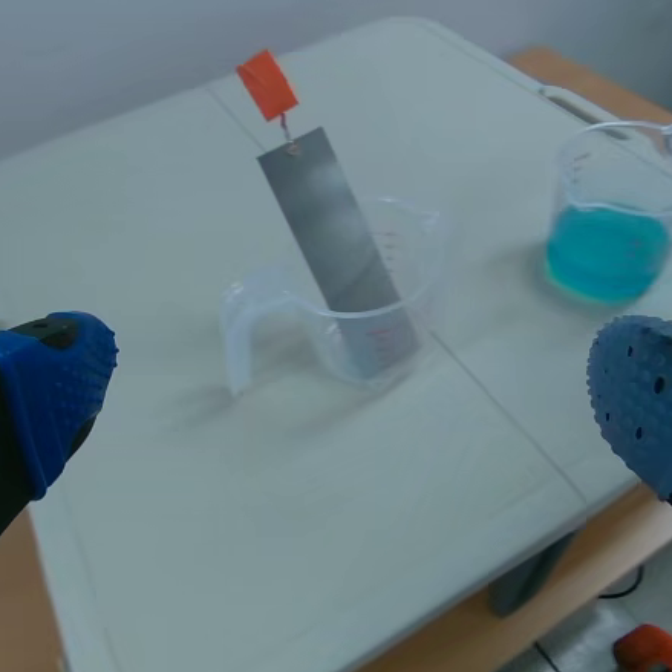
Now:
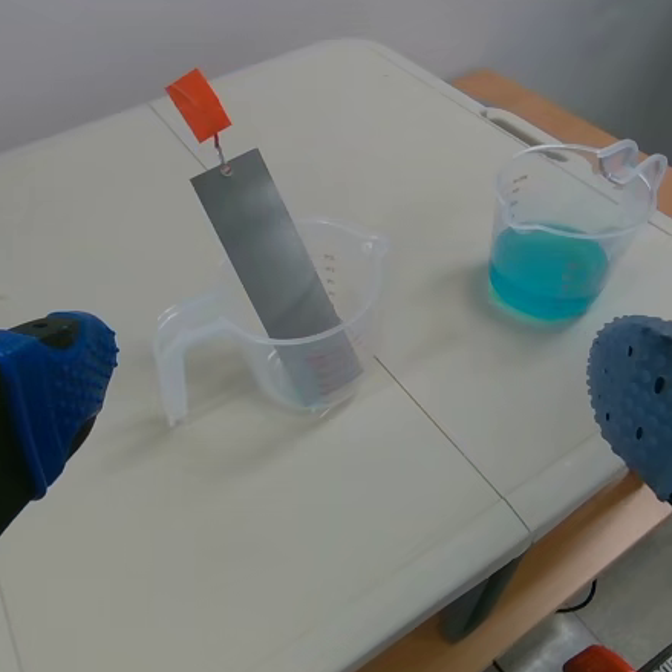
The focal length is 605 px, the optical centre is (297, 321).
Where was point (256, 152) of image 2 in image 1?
[320, 131]
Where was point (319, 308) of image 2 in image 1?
[378, 284]
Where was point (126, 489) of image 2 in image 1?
[193, 454]
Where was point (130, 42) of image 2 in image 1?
[187, 24]
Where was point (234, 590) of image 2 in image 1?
[297, 550]
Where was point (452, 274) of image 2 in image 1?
[509, 253]
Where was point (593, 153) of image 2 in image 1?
[658, 130]
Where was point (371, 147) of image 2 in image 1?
[426, 127]
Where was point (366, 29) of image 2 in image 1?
[419, 7]
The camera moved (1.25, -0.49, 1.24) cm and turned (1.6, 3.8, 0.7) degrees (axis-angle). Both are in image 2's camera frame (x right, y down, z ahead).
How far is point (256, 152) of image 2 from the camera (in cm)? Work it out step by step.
Match in image 1: (320, 131)
Lens distortion: small
Without the rotation = (320, 131) rotated by (-1.6, -3.8, -0.7) degrees = (278, 149)
Shift in x = 278 - 256 = 22 px
Pixels from centre = 278 - 297 = -19 px
Depth = (focal length · move right - pixels from centre · move ahead) / shift = (605 · 1.25 - (-19) · 1.24) / 22 = (756.25 - (-23.56)) / 22 = 779.81 / 22 = 35.4 cm
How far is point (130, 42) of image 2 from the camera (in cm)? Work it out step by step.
Match in image 1: (187, 24)
Lens distortion: small
Without the rotation = (187, 24) rotated by (-1.6, -3.8, -0.7) degrees = (143, 42)
Shift in x = 143 - 130 = 13 px
Pixels from centre = 143 - 297 = -154 px
Depth = (focal length · move right - pixels from centre · move ahead) / shift = (605 · 1.25 - (-154) · 1.24) / 13 = (756.25 - (-190.96)) / 13 = 947.21 / 13 = 72.9 cm
